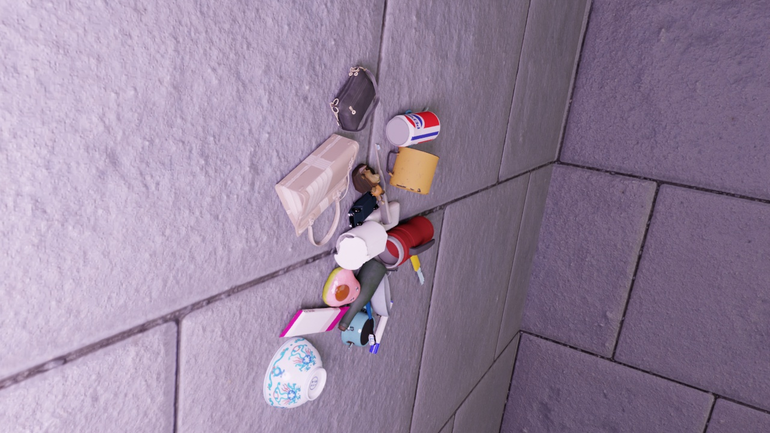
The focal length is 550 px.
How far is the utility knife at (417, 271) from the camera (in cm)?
154.3
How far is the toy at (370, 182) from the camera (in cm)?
115.7
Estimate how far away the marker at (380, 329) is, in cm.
144.1
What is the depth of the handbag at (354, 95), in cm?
104.4
